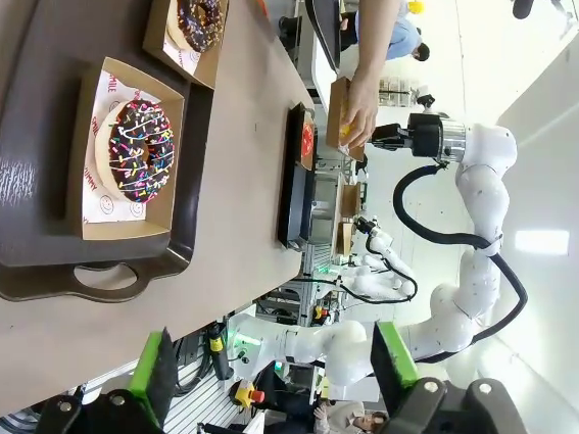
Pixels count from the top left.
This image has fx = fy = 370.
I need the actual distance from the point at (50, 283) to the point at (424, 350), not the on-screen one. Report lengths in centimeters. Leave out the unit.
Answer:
94.6
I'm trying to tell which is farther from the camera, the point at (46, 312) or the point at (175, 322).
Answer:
point at (175, 322)
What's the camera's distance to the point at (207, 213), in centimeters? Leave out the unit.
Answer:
56.2
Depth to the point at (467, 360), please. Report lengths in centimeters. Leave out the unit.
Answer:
391.6
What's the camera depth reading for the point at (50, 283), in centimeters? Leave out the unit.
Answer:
24.4
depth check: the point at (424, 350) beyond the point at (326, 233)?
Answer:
no
